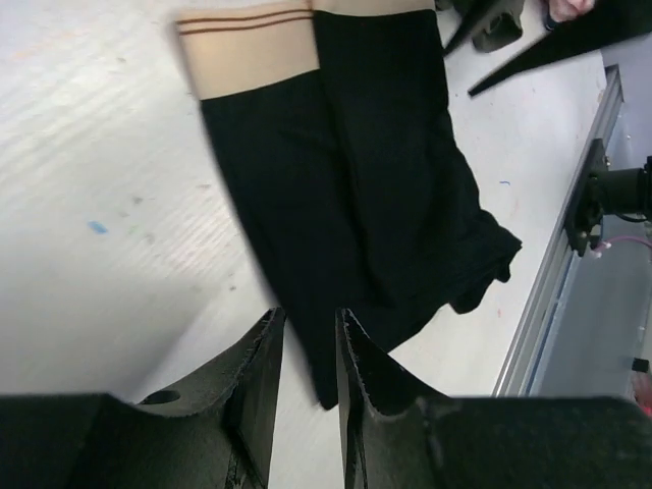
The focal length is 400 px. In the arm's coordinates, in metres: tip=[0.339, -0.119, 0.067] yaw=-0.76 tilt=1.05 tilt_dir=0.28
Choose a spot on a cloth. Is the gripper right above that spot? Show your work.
Cloth: at (349, 180)
Going straight down, the gripper lands at: (234, 298)
Gap right in the picture ≈ 0.073 m
Gap up in the picture ≈ 0.065 m
Picture right, in the arm's axes = (cos(yaw), sin(yaw)) = (cos(-0.76), sin(-0.76)) = (0.725, -0.689)
Picture up, in the arm's axes = (-sin(yaw), cos(yaw)) = (0.689, 0.725)
Move = gap right · picture right + gap up · picture up = 0.073 · (0.725, -0.689) + 0.065 · (0.689, 0.725) = (0.098, -0.003) m
Goal = tip + move = (0.339, -0.119) + (0.098, -0.003) = (0.437, -0.122) m
Length of the move = √(0.098² + (-0.003)²) = 0.098 m
Lined up (within 0.02 m)? 0.098 ≥ 0.02, so no
